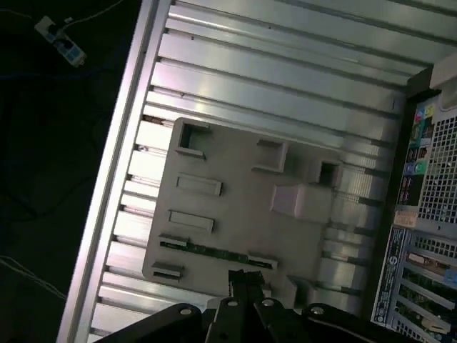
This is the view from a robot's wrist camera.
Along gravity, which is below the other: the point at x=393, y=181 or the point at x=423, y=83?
The point at x=393, y=181
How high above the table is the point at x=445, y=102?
2.6 in
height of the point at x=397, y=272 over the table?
0.7 in
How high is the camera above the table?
14.4 in
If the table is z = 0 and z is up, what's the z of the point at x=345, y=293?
0.0 in
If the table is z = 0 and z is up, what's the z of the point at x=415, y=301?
2.2 in
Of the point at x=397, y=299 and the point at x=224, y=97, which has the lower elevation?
The point at x=224, y=97
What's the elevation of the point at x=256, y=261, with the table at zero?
0.9 in
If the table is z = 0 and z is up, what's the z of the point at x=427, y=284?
2.7 in
